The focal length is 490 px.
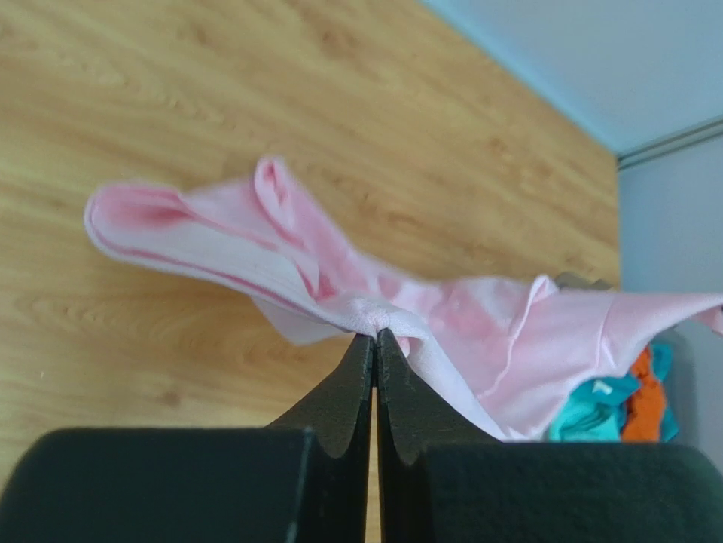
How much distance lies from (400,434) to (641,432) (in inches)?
28.62

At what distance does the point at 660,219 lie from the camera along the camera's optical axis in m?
0.896

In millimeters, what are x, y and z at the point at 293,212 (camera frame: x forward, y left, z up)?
(486, 67, 58)

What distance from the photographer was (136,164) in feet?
1.419

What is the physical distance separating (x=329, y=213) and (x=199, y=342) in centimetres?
19.7

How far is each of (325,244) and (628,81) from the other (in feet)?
2.133

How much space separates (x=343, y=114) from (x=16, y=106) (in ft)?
1.045

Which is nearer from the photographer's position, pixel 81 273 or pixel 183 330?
pixel 81 273

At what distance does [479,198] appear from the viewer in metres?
0.699

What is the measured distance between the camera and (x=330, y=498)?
4.7cm

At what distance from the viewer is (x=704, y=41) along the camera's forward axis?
70.8 cm

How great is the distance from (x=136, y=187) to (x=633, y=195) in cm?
90.6

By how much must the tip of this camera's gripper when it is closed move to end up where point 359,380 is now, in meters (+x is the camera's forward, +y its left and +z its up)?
(-0.047, 0.005, -0.002)

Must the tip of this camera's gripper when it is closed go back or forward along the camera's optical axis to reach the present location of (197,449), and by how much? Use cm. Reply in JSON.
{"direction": "back", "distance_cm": 11.6}

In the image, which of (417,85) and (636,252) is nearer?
(417,85)

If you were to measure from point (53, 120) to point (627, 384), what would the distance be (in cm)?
72.6

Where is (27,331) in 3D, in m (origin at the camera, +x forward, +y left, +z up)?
(0.365, 0.246, -0.044)

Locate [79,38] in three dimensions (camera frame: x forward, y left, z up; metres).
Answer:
(0.424, 0.241, 0.199)

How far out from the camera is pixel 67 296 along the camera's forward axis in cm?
38.4

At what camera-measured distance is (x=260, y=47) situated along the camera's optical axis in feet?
1.733

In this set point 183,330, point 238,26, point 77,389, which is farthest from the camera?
point 238,26

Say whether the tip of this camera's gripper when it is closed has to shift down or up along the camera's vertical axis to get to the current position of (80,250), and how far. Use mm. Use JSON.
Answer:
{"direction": "up", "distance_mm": 37}

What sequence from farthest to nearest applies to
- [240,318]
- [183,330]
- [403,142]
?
[403,142], [240,318], [183,330]

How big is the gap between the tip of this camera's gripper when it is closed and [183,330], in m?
0.325

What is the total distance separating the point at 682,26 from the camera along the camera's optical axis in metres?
0.691

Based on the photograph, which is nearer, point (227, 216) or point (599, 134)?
point (227, 216)

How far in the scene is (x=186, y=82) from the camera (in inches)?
18.60
